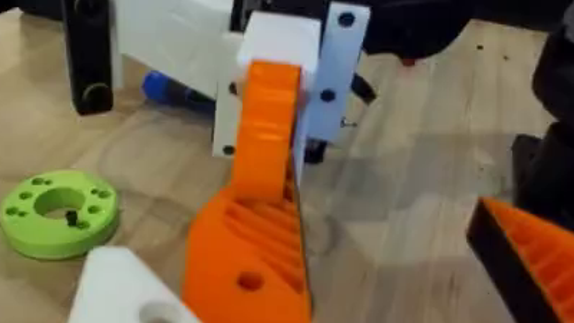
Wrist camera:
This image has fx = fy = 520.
depth to the spot at pixel x=62, y=114: 52.9 centimeters
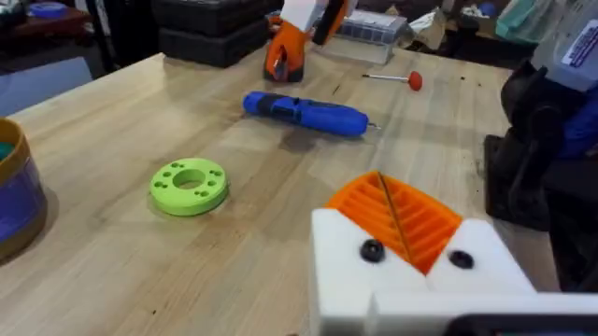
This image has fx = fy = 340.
depth to the spot at pixel x=24, y=91: 128.6 centimeters
